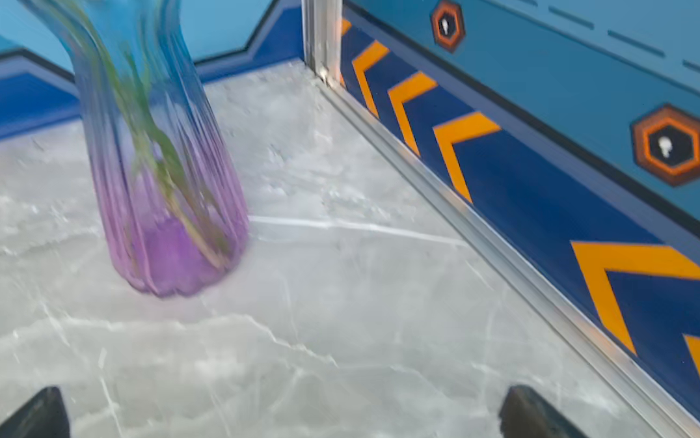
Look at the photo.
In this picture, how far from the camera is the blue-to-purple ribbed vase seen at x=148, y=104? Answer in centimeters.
23.3 cm
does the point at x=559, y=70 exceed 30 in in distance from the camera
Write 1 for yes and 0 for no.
0
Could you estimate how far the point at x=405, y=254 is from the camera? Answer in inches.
14.1 in
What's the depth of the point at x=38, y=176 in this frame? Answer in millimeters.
394 mm
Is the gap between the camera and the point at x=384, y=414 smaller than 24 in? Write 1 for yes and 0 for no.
1
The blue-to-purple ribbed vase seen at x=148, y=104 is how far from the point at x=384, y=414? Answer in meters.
0.218 m
